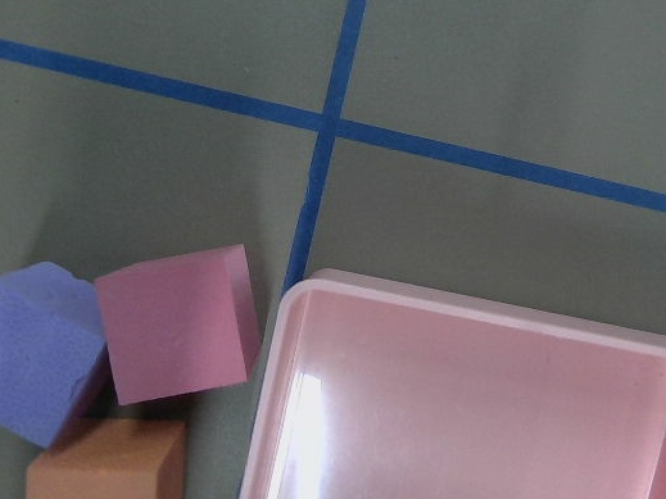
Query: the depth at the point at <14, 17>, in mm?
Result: 313 mm
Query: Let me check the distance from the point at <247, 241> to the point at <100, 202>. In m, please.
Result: 0.08 m
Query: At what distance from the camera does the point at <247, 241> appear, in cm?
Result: 33 cm
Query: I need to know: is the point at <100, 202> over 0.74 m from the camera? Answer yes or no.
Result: No
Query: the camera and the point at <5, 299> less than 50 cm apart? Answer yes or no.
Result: Yes
